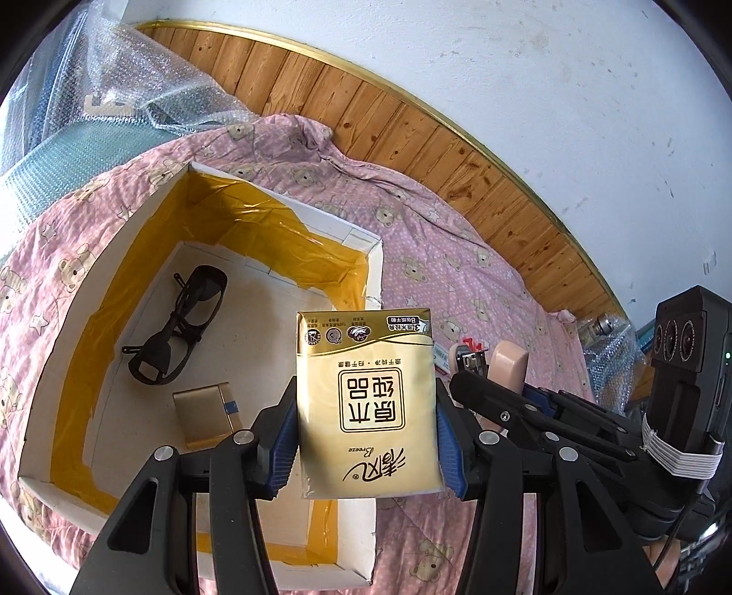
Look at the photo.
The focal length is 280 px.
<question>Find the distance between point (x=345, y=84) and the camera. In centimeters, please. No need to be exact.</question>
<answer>Around 44 cm</answer>
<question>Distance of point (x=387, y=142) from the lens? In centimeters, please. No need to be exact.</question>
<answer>Around 53 cm</answer>
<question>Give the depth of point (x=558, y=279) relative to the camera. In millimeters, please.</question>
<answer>Around 692 mm</answer>
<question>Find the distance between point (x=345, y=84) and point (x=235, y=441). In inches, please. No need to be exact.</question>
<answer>Around 25 in</answer>
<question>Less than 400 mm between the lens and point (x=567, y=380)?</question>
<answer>No</answer>
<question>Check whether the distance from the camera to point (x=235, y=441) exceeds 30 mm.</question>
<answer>Yes</answer>
